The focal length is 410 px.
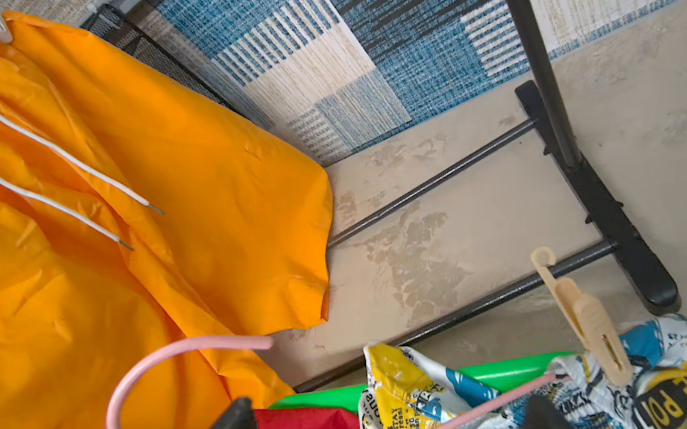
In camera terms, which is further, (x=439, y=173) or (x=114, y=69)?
(x=439, y=173)

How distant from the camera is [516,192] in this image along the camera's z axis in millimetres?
468

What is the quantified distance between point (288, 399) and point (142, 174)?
0.288 metres

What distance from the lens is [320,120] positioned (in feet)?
2.309

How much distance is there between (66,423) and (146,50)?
0.428 meters

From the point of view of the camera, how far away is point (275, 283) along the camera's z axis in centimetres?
59.1

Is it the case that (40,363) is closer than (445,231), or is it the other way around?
(40,363)

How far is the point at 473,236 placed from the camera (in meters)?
0.478

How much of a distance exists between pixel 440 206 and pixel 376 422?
11.54 inches

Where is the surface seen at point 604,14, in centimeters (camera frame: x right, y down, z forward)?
(35.5, -25.2, 50.0)

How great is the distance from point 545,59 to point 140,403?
50.6 cm

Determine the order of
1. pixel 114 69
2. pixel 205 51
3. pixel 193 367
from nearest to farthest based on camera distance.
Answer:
pixel 114 69 < pixel 193 367 < pixel 205 51

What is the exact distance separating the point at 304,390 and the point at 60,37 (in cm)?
45.2

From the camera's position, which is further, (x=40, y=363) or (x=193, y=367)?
(x=193, y=367)

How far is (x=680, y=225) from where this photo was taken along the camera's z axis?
339mm

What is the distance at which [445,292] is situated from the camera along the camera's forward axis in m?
0.467

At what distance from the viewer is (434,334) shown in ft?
1.471

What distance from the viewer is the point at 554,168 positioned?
45.1cm

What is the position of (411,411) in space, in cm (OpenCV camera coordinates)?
(5.0, 13.0, 29.1)

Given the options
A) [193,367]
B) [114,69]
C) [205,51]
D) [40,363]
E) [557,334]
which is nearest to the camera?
[557,334]

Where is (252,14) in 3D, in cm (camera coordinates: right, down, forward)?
(-12.4, -26.3, 57.6)

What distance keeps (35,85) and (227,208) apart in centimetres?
23.5

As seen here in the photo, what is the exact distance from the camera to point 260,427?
0.411 m
